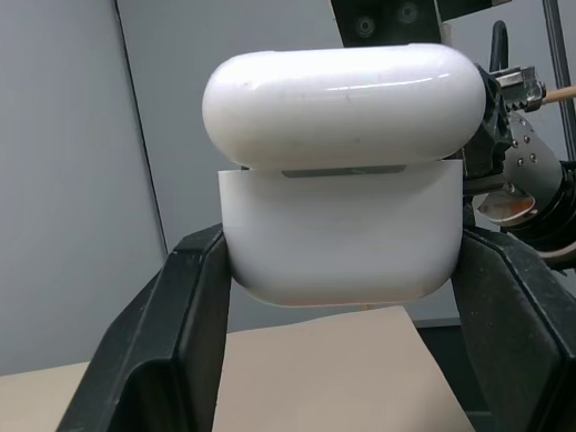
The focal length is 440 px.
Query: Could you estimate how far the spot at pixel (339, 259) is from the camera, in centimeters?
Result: about 8.7 cm
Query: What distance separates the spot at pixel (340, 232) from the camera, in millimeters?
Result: about 85 mm
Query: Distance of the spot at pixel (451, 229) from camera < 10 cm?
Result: yes
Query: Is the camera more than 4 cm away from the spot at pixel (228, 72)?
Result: yes
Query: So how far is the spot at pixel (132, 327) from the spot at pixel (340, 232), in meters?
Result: about 0.041 m
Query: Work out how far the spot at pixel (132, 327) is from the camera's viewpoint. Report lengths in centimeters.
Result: about 6.4 cm
